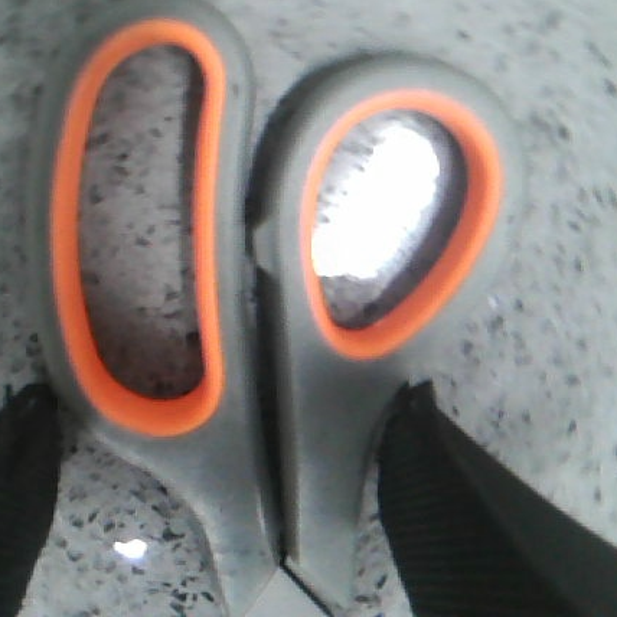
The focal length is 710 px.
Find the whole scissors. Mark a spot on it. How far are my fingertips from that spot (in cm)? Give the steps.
Where the fingertips would meet: pixel (220, 444), depth ≈ 11.6 cm
Whole scissors: pixel (281, 534), depth ≈ 12.0 cm
Forward = object depth - fingertip depth = 12.0 - 11.6 = 0.4 cm
Right of the fingertips ≈ 1.0 cm
Down from the fingertips ≈ 1.6 cm
Straight-line distance = √(forward² + right² + down²) = √(0.4² + 1.0² + 1.6²) = 1.9 cm
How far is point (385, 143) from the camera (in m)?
0.115
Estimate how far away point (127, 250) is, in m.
0.116
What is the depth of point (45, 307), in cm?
11.3
